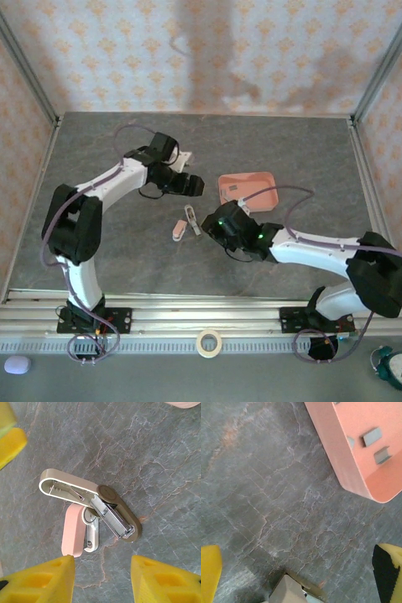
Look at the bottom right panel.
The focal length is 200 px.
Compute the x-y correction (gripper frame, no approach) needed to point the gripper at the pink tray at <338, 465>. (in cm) Right: 3.8 centimetres, then up: 0.1 centimetres.
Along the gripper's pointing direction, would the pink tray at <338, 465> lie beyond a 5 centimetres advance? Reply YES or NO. YES.
